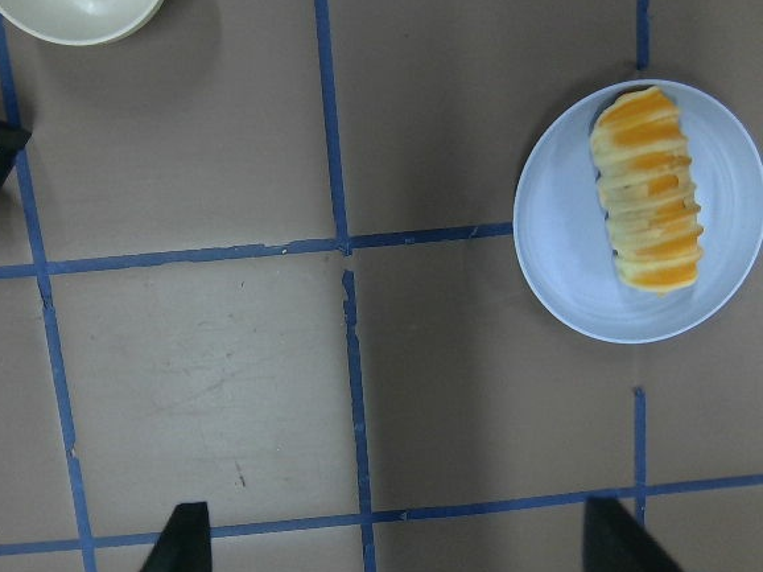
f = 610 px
(1) gripper-frame offset to the bread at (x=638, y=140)?
Solution: right: 19.7 cm, up: 13.5 cm, forward: 29.9 cm
(2) how far do my fingers have to go to hit the plate at (x=565, y=255), each way
Solution: right: 16.4 cm, up: 5.0 cm, forward: 34.4 cm
